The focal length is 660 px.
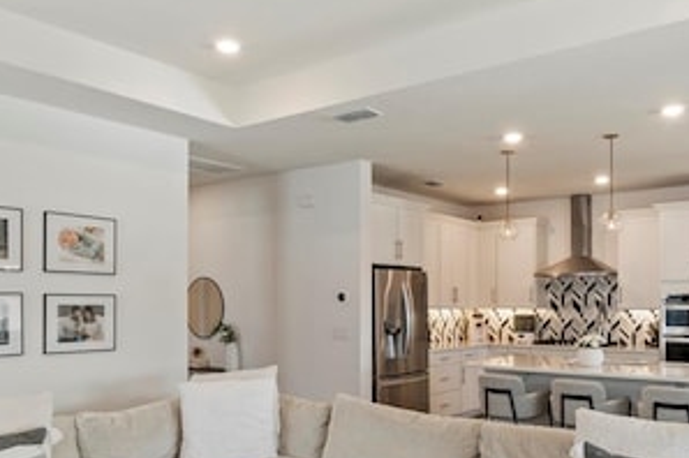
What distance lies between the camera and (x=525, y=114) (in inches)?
188

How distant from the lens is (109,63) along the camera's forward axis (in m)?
4.52

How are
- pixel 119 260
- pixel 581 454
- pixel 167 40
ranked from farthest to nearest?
pixel 119 260 > pixel 167 40 > pixel 581 454

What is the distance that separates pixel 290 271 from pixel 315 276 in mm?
355

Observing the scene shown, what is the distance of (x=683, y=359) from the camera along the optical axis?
260 inches

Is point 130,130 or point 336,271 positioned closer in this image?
point 130,130

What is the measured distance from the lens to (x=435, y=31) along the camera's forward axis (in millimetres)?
4037

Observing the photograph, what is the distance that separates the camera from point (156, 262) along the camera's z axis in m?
5.48

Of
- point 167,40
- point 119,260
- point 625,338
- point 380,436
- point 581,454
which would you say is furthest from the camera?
point 625,338

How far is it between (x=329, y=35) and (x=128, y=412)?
8.43ft

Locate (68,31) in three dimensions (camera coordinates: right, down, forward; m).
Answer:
(-1.62, -1.14, 4.30)

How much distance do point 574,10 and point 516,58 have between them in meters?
0.38

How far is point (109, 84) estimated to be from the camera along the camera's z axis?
4.49 m

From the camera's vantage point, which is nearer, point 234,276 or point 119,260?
point 119,260

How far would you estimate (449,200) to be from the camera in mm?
8955

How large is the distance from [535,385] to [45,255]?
3.73 meters

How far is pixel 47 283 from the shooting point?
4.84m

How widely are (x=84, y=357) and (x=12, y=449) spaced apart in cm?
181

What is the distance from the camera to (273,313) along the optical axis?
6867mm

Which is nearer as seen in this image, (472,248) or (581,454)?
(581,454)

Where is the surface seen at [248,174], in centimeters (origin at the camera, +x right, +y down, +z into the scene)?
(-97, -53, 718)

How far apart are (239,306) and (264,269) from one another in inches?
20.8

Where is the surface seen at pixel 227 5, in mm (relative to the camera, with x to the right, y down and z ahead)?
(-612, -1185, 3850)
